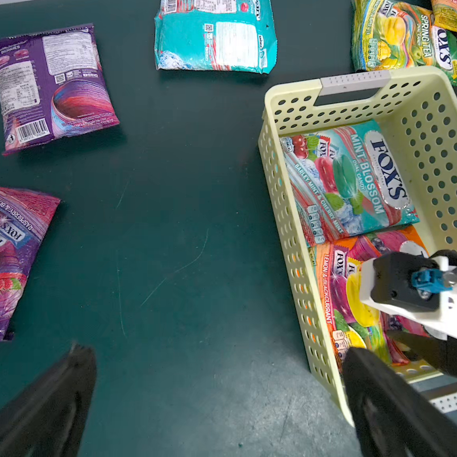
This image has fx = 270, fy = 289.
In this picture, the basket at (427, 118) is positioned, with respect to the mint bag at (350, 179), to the right.
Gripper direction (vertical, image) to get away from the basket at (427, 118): down.
